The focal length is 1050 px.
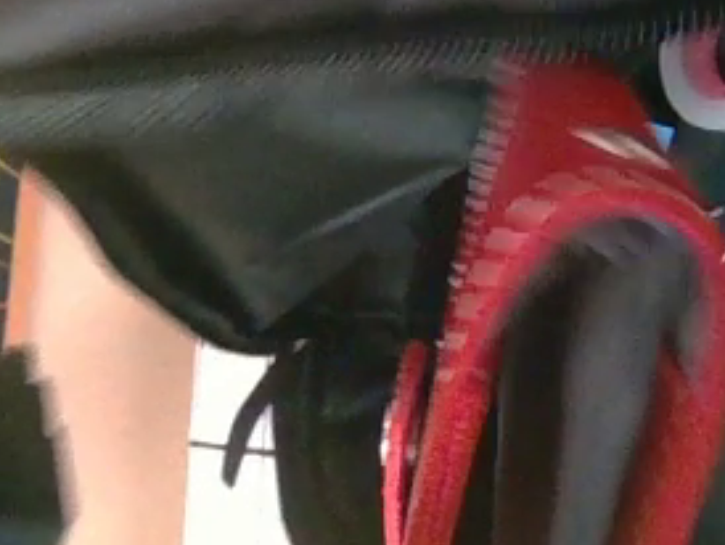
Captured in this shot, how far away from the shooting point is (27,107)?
5.16 inches

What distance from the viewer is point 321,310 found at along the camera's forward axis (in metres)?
0.326

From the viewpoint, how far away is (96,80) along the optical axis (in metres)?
0.128

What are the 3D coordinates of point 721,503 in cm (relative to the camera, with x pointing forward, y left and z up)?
(30.8, -10.7, -6.9)

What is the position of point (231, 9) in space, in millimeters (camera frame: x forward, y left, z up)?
(123, 15, 31)

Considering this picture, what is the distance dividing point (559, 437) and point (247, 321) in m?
0.195

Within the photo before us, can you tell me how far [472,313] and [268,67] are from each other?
0.051m

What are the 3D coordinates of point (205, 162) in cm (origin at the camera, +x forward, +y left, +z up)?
(23.1, 3.4, 2.4)

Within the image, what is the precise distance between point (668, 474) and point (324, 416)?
24.0 cm

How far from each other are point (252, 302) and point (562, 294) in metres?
0.186

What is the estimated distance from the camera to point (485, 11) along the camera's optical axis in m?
0.123

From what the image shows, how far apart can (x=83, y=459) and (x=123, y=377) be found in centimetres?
5.8

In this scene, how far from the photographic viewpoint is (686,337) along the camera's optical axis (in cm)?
9.1

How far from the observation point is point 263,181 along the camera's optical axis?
237 mm

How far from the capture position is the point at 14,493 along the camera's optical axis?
0.581 ft

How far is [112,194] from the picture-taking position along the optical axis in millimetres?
230

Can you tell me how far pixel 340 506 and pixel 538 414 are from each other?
21.9 centimetres

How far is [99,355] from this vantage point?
69.6 centimetres
